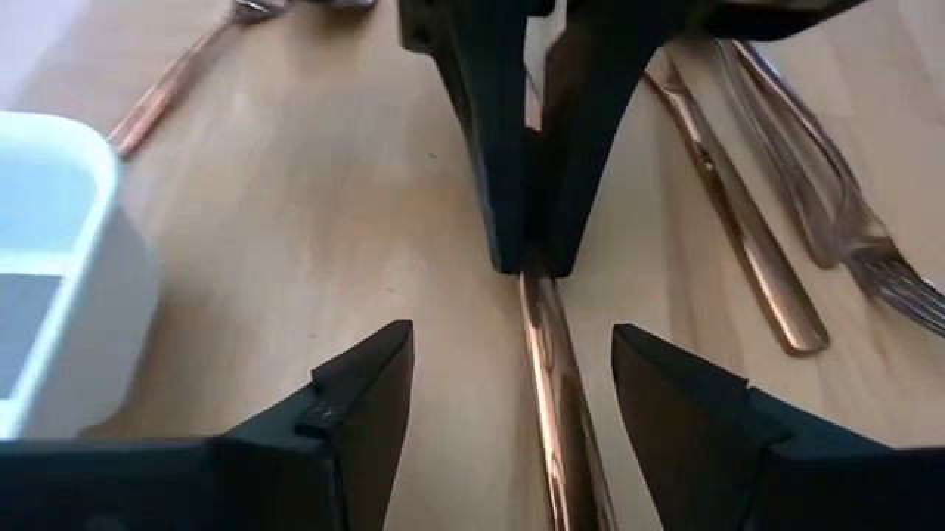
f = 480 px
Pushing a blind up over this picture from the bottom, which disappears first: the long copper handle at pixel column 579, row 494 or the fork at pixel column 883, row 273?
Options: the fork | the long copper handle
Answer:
the long copper handle
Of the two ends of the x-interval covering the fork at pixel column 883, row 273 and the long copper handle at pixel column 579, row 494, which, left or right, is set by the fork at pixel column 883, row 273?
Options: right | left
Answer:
right
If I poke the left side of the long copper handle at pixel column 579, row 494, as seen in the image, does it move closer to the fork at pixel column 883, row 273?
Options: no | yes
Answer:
yes
